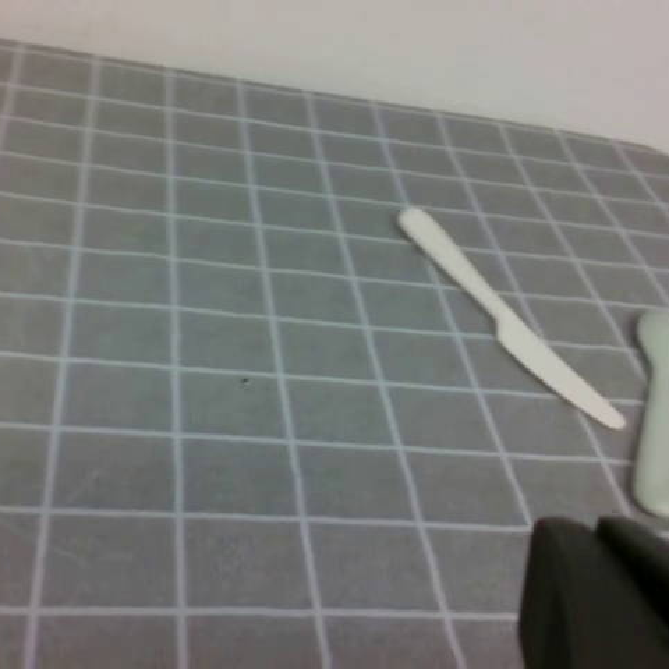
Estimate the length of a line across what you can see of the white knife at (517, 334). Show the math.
Real span ≈ 17.4 cm
Edges: (400, 212), (605, 425)
Span in the image = sqrt((605 - 400)^2 + (425 - 212)^2) = 296 px
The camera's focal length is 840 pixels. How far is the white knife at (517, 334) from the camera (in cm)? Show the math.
Depth = focal length * real span / span in the image = 840 * 17.4 / 296 = 49.4 cm
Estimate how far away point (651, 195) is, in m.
0.647
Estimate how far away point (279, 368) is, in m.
0.409
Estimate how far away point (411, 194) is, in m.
0.556
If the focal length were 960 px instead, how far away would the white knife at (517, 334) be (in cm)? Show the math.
Depth = focal length * real span / span in the image = 960 * 17.4 / 296 = 56.4 cm
